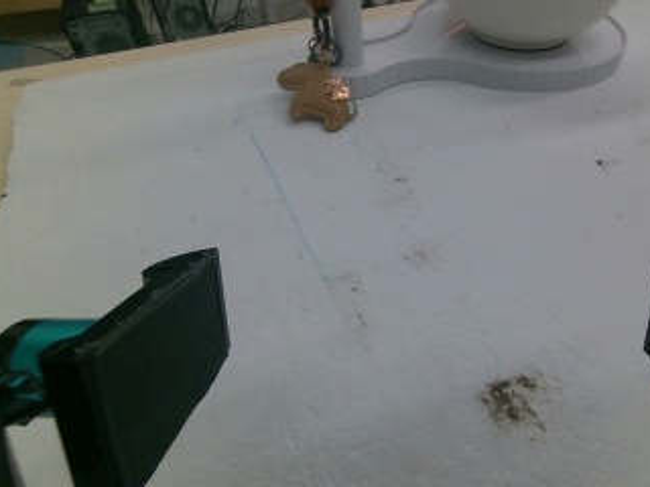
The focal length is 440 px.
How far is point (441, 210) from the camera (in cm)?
22.2
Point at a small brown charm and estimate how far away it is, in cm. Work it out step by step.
Location: (321, 96)
Edge pixels: (290, 106), (344, 87)
Size in the image = √((344 - 290)² + (106 - 87)²) = 57 px
Real size ≈ 3.6 cm
Depth = focal length · real size / size in the image = 440 · 3.6 / 57 = 27.8 cm
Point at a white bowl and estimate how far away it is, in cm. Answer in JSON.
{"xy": [516, 25], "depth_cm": 28.8}
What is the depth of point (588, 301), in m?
0.184
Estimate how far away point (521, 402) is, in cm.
15.5
